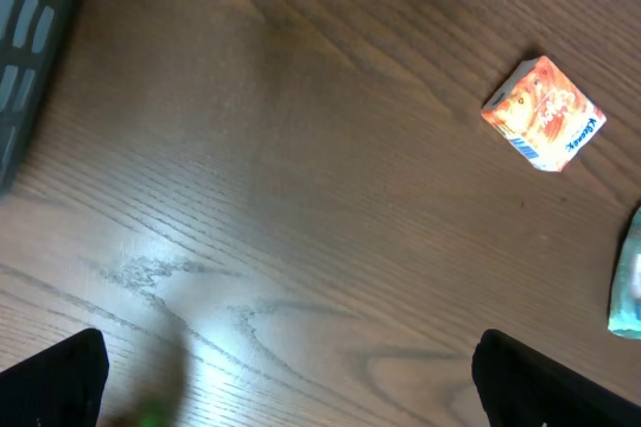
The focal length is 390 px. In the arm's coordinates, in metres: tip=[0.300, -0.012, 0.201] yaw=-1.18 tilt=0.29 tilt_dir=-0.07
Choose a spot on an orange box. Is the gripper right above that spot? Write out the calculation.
Orange box: at (543, 114)
Spot straight below the gripper: (252, 206)
Gap right in the picture ≈ 0.211 m
Gap up in the picture ≈ 0.071 m
Picture right, in the arm's axes = (cos(yaw), sin(yaw)) = (cos(-1.18), sin(-1.18)) = (0.381, -0.925)
Picture up, in the arm's axes = (-sin(yaw), cos(yaw)) = (0.925, 0.381)
Move = gap right × picture right + gap up × picture up = 0.211 × (0.381, -0.925) + 0.071 × (0.925, 0.381) = (0.146, -0.168) m
Goal = tip + move = (0.300, -0.012) + (0.146, -0.168) = (0.446, -0.180) m
Length of the move = √(0.146² + (-0.168)²) = 0.223 m
Lined up (within 0.02 m)? 0.223 ≥ 0.02, so no
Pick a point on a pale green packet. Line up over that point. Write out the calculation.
Pale green packet: at (638, 294)
Spot straight below the gripper: (252, 206)
Gap right in the picture ≈ 0.349 m
Gap up in the picture ≈ -0.085 m
Picture right, in the arm's axes = (cos(yaw), sin(yaw)) = (cos(-1.18), sin(-1.18)) = (0.381, -0.925)
Picture up, in the arm's axes = (-sin(yaw), cos(yaw)) = (0.925, 0.381)
Move = gap right × picture right + gap up × picture up = 0.349 × (0.381, -0.925) + (-0.085) × (0.925, 0.381) = (0.054, -0.355) m
Goal = tip + move = (0.300, -0.012) + (0.054, -0.355) = (0.354, -0.367) m
Length of the move = √(0.054² + (-0.355)²) = 0.359 m
Already lined up (within 0.02 m)? 0.359 ≥ 0.02, so no
